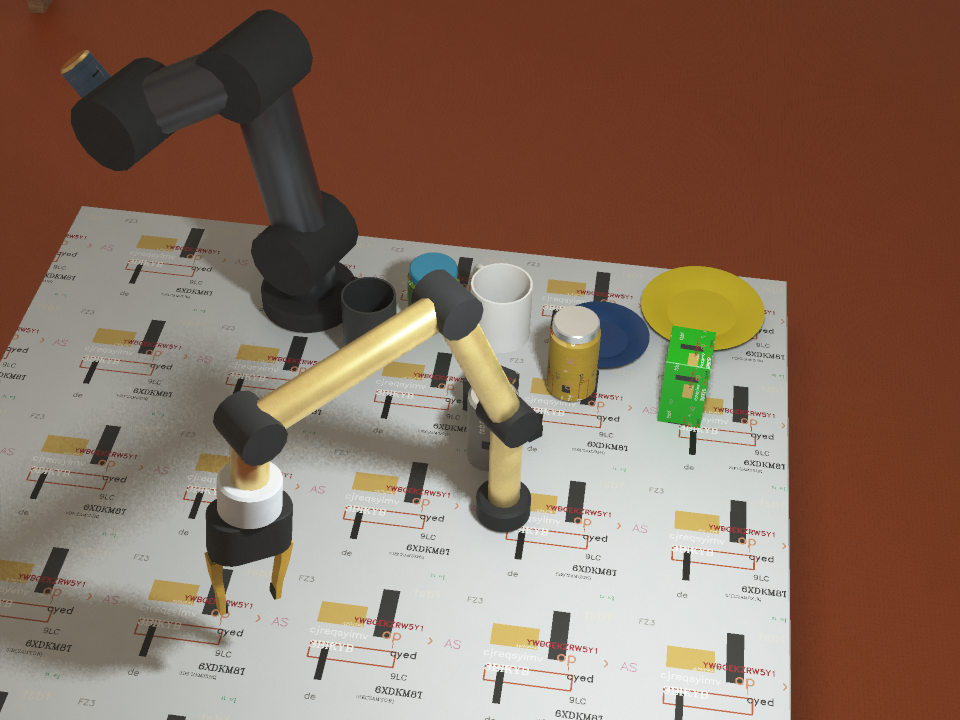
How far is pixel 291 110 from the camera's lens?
1.996 meters

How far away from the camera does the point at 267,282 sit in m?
2.211

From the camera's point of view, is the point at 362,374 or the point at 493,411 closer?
the point at 362,374

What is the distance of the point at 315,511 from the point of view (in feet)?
6.392

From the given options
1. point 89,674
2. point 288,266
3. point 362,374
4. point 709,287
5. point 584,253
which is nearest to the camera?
point 362,374

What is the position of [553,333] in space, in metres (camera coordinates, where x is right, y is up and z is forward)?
(0.101, 0.036, 2.035)

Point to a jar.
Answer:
(573, 353)

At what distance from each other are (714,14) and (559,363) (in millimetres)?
2547

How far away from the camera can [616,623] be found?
6.013ft

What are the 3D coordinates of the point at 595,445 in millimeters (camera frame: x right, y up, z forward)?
(159, -117, 2041)

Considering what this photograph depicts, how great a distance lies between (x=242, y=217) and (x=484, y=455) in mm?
1809

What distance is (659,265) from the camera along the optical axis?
352.6 cm

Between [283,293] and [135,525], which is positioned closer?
[135,525]

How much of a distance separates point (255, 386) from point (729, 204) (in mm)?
1892

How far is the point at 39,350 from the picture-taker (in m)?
2.149

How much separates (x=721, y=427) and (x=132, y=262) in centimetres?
93.1

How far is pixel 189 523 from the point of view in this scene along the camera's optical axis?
6.331 feet

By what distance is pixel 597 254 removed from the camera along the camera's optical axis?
3.550m

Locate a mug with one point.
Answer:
(503,317)
